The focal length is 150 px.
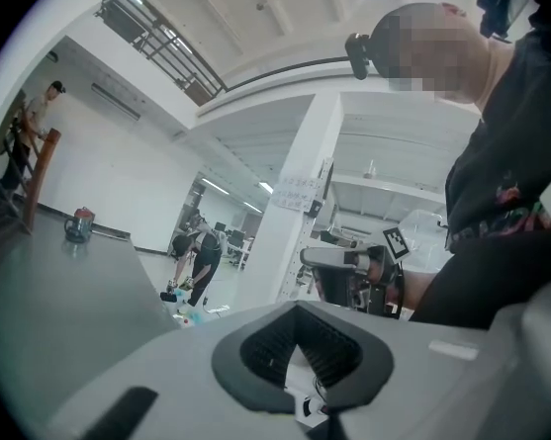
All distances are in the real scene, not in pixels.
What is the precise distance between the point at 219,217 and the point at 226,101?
4.181m

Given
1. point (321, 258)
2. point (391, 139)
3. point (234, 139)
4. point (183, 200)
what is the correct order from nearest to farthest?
point (321, 258) → point (391, 139) → point (234, 139) → point (183, 200)

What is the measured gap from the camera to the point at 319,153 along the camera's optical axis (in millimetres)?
868

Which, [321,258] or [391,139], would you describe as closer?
[321,258]

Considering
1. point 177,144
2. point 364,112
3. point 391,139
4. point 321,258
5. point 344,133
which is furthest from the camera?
point 177,144

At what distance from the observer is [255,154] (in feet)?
9.914

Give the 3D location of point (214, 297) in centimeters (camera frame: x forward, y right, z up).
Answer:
(257.7, -120.1, -145.5)

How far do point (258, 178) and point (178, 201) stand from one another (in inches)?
88.95

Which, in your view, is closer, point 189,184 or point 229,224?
point 189,184

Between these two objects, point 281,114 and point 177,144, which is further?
point 177,144

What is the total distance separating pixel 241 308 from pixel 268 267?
306mm

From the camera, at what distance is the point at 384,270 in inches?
7.16

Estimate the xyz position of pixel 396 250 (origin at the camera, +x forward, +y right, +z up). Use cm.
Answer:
(19.6, 19.6, -4.8)

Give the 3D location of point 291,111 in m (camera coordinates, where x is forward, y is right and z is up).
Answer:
(1.385, 0.143, 1.147)

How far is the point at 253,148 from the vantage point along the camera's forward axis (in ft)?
9.262

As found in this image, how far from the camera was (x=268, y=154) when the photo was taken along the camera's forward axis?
9.366ft

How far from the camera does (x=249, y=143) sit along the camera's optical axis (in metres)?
2.710

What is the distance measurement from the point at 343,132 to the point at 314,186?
1.340 metres

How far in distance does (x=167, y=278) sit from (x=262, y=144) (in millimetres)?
3137

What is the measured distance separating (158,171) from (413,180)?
5.057m

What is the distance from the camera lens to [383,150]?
1.529 metres

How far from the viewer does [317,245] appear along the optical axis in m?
0.791

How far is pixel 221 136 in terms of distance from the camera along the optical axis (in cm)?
275.2
